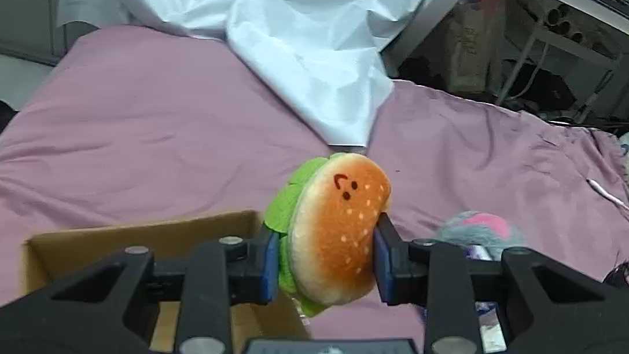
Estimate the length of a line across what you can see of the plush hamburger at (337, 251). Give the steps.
Actual size ≈ 4.8 cm
Edges: (315, 158), (350, 302)
Size in pixels = √((350 − 315)² + (302 − 158)²) = 148 px
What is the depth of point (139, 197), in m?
0.355
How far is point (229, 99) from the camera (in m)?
0.491
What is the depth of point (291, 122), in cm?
48.8
